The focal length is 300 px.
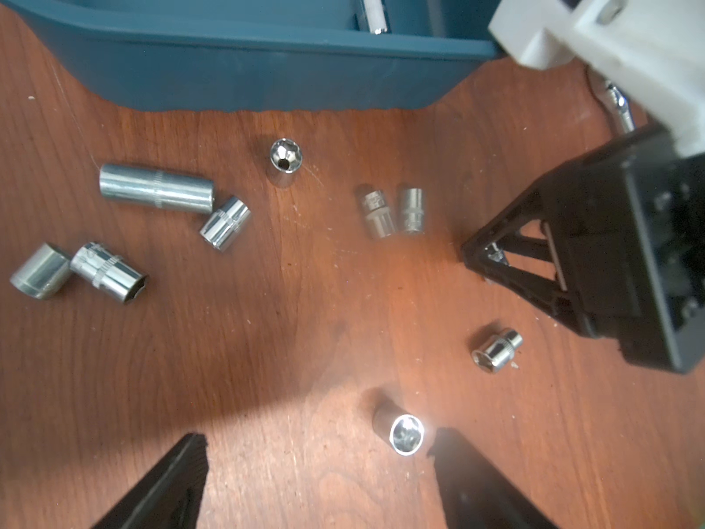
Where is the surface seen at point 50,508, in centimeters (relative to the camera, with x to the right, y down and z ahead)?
(-13.3, 10.1, 11.6)

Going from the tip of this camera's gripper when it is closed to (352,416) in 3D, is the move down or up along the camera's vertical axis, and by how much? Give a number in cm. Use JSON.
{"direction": "down", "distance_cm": 2.9}

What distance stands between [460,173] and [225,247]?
0.161m

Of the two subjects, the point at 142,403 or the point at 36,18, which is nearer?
the point at 36,18

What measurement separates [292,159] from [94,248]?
100mm

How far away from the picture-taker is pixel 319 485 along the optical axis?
0.158 meters

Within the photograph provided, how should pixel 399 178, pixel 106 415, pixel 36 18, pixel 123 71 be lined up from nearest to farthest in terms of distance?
pixel 36 18, pixel 123 71, pixel 106 415, pixel 399 178

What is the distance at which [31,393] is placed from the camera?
118 millimetres

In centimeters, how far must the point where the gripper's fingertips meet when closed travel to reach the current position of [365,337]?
8.4

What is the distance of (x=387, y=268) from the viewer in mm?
186

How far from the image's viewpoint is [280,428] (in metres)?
0.154

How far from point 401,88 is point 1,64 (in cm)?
19.7

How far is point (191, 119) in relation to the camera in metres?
0.153

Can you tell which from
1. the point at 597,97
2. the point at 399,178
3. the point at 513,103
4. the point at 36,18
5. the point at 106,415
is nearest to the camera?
the point at 36,18

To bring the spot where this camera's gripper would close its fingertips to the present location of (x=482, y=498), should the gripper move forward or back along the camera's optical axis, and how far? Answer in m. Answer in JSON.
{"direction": "back", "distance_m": 0.024}

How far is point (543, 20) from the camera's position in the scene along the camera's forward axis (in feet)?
0.395

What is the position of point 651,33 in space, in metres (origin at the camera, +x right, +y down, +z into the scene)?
(0.092, -0.067, 0.102)

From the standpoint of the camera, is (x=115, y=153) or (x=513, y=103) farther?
(x=513, y=103)

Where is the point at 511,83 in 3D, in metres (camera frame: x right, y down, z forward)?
(0.118, -0.127, 0.237)

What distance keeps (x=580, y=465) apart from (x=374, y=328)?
0.183m

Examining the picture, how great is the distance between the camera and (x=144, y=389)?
0.438 ft

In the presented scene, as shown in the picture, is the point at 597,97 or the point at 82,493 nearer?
the point at 82,493

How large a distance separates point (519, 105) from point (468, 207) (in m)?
0.092

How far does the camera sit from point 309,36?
4.19 inches

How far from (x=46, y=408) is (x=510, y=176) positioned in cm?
29.9

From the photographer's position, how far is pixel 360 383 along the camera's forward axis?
17.2 centimetres

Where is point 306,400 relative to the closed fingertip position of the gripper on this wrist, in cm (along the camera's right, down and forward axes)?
(-1.7, 1.8, 6.6)
